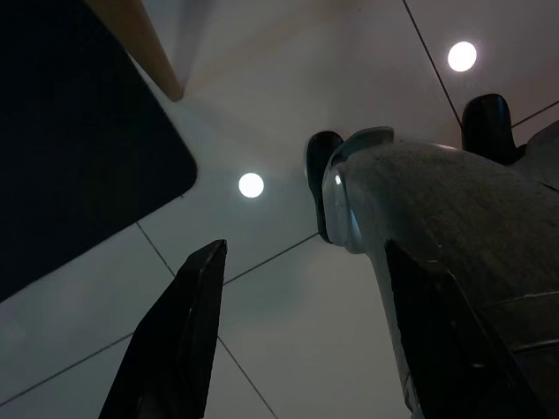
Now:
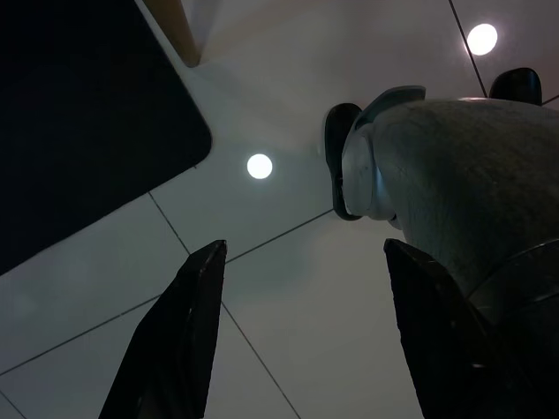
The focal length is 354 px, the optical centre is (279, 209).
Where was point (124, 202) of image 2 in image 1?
[112, 233]
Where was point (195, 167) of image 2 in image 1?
[182, 196]
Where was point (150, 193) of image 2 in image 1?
[138, 223]
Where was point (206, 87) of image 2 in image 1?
[190, 119]
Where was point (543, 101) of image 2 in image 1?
[512, 125]
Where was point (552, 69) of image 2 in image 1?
[518, 93]
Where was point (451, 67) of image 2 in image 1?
[425, 93]
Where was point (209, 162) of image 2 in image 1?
[196, 191]
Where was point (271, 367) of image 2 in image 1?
[264, 391]
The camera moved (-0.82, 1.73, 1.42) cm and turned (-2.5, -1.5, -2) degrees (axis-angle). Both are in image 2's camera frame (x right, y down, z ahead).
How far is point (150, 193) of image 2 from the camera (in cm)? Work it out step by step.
Match in image 1: (138, 223)
Lens distortion: small
With the camera's turn undone = (138, 223) rotated by (2.5, 1.5, 2) degrees = (149, 203)
Shift in y = 203 - 193 = 10 px
Pixels from centre = 203 - 209 = -6 px
Depth = (focal length * move down - pixels from centre * move ahead) / shift = (354 * 1.73 - (-6) * 1.42) / 10 = (612.42 - (-8.52)) / 10 = 620.94 / 10 = 62.1 cm
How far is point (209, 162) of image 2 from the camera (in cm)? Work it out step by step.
Match in image 1: (196, 191)
Lens distortion: small
With the camera's turn undone = (196, 191) rotated by (2.5, 1.5, 2) degrees = (206, 173)
Shift in y = 173 - 162 = 11 px
Pixels from centre = 173 - 209 = -36 px
Depth = (focal length * move down - pixels from centre * move ahead) / shift = (354 * 1.73 - (-36) * 1.42) / 11 = (612.42 - (-51.12)) / 11 = 663.54 / 11 = 60.3 cm
